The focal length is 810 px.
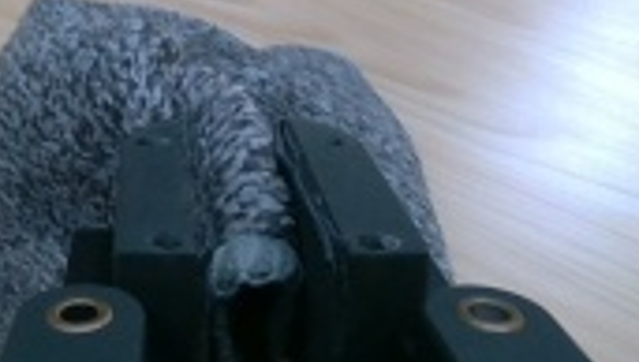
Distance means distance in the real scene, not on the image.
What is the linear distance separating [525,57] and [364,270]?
0.260m

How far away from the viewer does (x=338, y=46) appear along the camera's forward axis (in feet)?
0.994

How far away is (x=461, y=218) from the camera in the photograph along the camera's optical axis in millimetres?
260

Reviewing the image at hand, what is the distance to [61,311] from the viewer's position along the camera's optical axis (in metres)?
0.071

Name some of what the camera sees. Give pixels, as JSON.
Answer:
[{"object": "cloth", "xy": [147, 113]}]

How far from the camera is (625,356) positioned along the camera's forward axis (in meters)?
0.239

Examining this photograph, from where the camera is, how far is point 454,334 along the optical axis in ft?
0.242

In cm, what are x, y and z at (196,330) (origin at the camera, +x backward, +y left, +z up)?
(-7.7, 1.2, -1.4)

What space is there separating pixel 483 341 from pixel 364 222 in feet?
0.055

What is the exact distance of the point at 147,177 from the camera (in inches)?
3.55

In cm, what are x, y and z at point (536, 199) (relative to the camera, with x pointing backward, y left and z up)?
(-27.3, -6.6, -0.5)

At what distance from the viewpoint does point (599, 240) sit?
0.266 m

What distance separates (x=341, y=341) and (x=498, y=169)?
8.08 inches

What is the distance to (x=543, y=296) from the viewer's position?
0.809ft
